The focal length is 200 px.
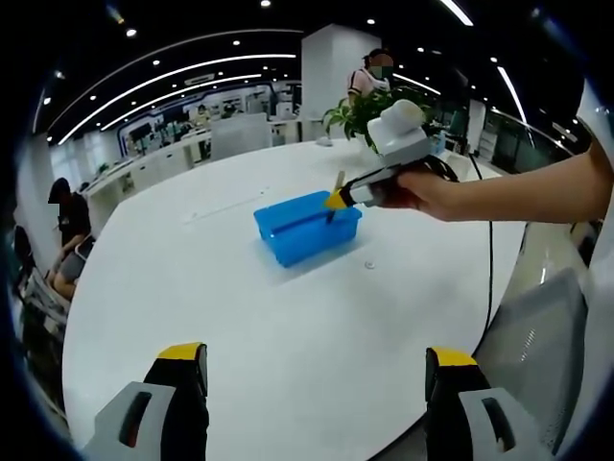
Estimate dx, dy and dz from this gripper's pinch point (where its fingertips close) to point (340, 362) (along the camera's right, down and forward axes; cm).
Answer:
(2.3, 8.0, 9.9)

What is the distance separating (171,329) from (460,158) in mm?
824

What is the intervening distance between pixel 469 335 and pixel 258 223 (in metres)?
0.396

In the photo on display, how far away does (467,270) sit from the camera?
319 millimetres

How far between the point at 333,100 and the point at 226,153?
71.90 inches

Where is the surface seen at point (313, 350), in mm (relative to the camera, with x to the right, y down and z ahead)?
(-6, 127, 229)

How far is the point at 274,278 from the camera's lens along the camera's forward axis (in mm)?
317

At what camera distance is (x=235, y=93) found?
4.077 metres

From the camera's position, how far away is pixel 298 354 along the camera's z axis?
22.3 cm

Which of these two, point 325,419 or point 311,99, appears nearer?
point 325,419

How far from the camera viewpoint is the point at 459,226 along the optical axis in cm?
43.2

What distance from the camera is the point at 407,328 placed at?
244 millimetres

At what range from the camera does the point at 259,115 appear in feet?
3.952

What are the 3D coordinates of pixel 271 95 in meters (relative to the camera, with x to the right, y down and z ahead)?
(-1.362, -4.392, 4.566)

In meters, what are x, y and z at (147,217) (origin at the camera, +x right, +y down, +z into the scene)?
(-0.566, -0.098, 0.490)

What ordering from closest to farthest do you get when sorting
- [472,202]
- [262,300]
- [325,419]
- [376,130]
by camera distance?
[325,419] < [472,202] < [376,130] < [262,300]

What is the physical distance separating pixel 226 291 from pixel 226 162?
75.9cm

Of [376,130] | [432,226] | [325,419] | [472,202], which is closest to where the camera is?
[325,419]

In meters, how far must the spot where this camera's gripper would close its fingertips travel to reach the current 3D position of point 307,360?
0.130

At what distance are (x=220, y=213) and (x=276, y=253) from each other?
10.34 inches

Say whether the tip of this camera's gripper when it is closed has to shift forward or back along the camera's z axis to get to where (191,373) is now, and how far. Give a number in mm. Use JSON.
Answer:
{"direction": "back", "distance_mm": 51}

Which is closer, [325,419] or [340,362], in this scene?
[325,419]

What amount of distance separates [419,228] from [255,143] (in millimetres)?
1305

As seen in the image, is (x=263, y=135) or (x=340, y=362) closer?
(x=340, y=362)

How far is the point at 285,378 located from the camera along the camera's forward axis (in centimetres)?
19.9

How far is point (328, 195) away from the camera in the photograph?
1.418 ft

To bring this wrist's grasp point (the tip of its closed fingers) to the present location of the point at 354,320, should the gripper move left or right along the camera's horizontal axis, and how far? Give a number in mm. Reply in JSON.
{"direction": "right", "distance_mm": 46}
